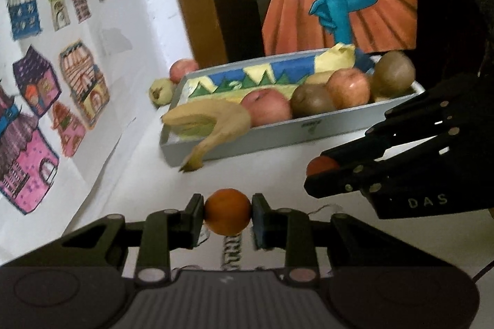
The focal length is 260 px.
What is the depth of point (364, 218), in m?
0.203
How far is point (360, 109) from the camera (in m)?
0.281
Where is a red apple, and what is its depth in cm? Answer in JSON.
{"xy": [268, 106], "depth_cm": 30.0}
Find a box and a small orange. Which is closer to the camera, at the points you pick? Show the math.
Box: pixel (283, 72), depth ≈ 50.0 cm
Small orange: pixel (227, 211), depth ≈ 15.4 cm
Compare the depths: 15.4 < 50.0
Closer to the camera: small orange
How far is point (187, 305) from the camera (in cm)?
4.6
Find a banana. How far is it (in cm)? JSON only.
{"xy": [231, 118], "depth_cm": 26.0}
